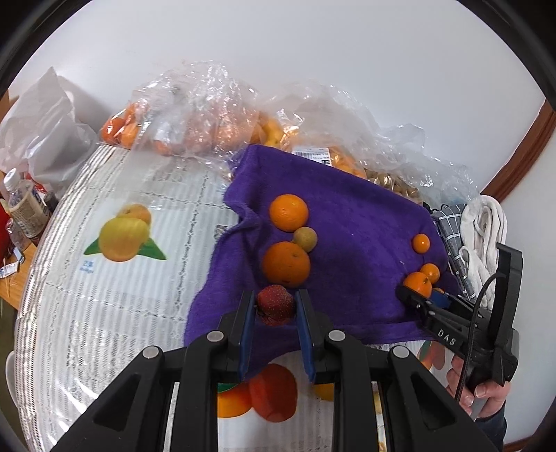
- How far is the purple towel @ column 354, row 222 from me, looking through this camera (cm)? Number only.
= 27.0
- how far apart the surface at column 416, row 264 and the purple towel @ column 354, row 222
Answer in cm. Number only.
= 12.7
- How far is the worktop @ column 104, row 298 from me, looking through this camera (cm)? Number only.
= 13.2
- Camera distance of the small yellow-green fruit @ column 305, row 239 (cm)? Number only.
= 20.3
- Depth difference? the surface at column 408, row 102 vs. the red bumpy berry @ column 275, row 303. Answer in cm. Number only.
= 16.1
